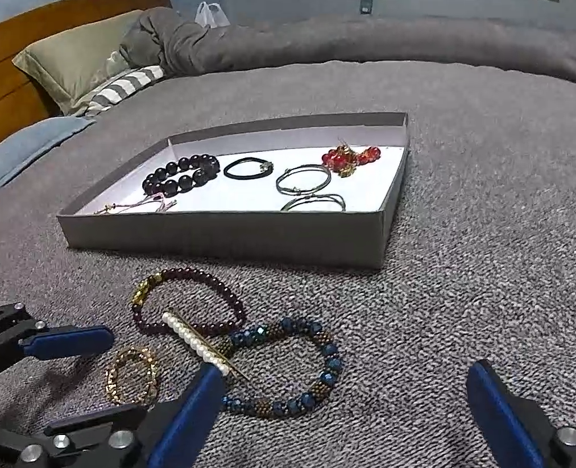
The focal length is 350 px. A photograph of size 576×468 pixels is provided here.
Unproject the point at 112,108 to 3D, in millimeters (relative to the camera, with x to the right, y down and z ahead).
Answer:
(-578, -416, 989)

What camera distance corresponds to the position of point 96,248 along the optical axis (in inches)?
10.57

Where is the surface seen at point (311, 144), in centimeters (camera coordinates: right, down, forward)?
(2.3, -9.2, 35.2)

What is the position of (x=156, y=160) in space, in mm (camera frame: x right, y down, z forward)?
(-162, -92, 402)

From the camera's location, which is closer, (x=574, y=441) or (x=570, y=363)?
(x=574, y=441)

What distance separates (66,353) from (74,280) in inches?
3.24

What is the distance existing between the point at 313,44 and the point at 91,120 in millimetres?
666

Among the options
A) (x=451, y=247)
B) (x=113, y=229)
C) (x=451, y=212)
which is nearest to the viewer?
(x=451, y=247)

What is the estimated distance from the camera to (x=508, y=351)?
130mm

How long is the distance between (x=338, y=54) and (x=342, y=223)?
796 millimetres

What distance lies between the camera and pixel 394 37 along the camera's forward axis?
29.21 inches

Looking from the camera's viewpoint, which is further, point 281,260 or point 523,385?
point 281,260

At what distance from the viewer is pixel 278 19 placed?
215.5 cm

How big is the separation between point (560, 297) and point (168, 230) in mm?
232

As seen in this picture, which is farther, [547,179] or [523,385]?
[547,179]

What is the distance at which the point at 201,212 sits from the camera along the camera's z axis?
0.198 meters

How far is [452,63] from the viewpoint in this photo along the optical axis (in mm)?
693

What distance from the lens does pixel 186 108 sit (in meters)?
0.682

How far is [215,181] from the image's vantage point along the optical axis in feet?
1.086

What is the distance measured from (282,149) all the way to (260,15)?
92.89 inches

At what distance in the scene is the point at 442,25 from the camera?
704mm

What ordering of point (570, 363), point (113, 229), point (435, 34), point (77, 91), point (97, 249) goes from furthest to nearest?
1. point (77, 91)
2. point (435, 34)
3. point (97, 249)
4. point (113, 229)
5. point (570, 363)

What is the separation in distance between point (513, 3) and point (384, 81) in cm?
187.0
